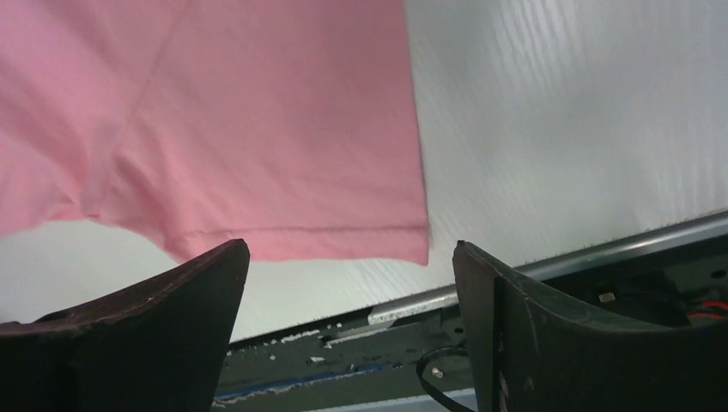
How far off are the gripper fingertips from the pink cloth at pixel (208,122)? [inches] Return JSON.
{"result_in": 3.8}
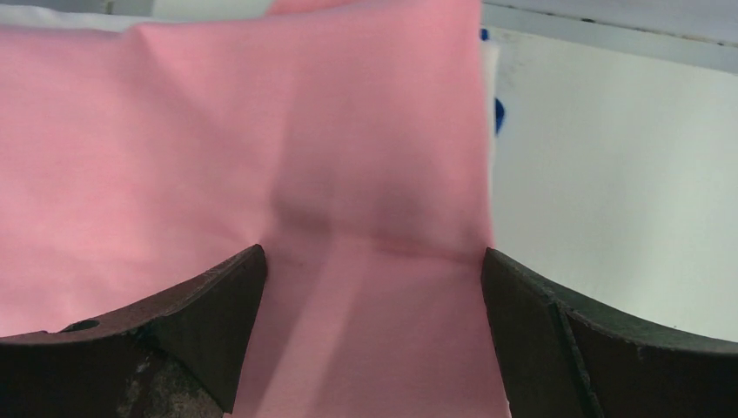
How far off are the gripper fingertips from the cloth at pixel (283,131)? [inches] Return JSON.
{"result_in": 2.4}
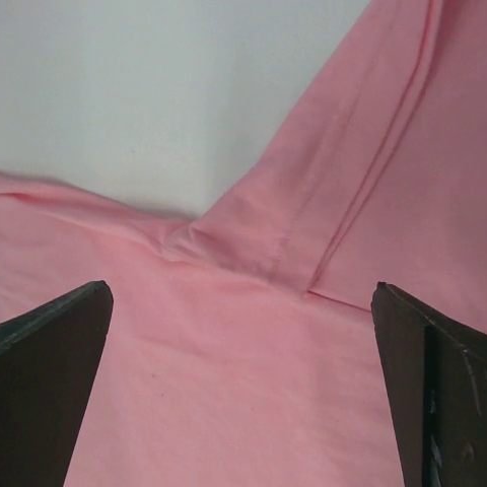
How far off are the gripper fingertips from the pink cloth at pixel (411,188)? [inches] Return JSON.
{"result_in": 3.5}
